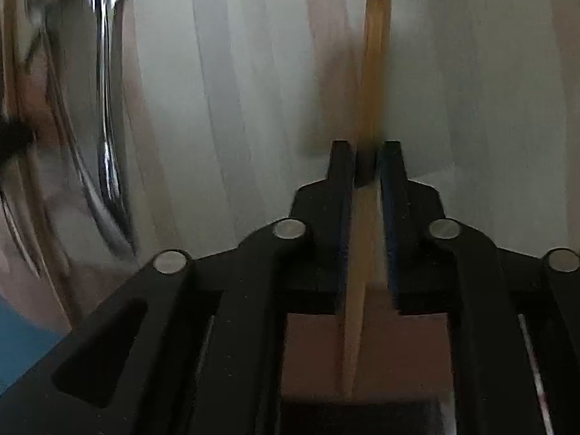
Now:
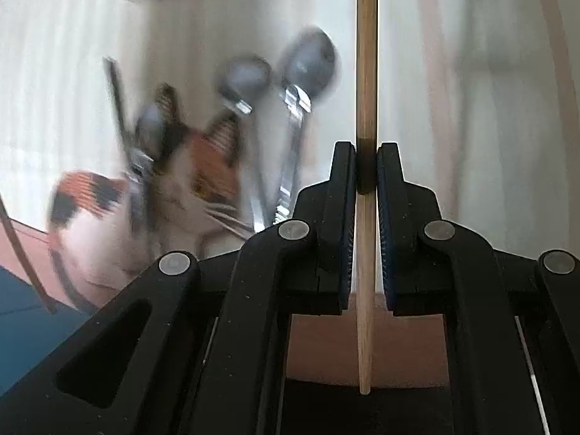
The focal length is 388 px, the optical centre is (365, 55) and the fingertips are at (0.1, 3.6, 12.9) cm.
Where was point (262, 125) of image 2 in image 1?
[65, 34]
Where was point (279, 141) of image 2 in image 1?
[85, 51]
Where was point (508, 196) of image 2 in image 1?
[460, 121]
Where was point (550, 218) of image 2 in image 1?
[535, 159]
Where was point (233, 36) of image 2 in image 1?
out of view
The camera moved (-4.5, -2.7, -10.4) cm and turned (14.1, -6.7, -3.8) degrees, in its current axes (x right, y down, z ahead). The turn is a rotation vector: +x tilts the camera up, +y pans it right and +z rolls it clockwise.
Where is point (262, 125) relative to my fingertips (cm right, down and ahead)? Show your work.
Same point in image 1: (65, 34)
Lens distortion: too large to triangulate
Estimated depth ≈ 25.4 cm
Right of the camera ≈ -7.0 cm
Down from the camera ≈ 4.8 cm
From the fingertips = (right, down, depth) - fingertips = (-7.0, 4.8, 25.4) - (0.1, 3.6, 12.9) = (-7.1, 1.2, 12.5) cm
Between the fingers? no
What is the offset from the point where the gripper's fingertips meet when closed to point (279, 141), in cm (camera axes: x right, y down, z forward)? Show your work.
Same point in image 1: (85, 51)
Lens distortion: too large to triangulate
Estimated depth ≈ 24.9 cm
Right of the camera ≈ -5.8 cm
Down from the camera ≈ 5.7 cm
From the fingertips = (right, down, depth) - fingertips = (-5.8, 5.7, 24.9) - (0.1, 3.6, 12.9) = (-5.9, 2.1, 12.0) cm
Between the fingers? no
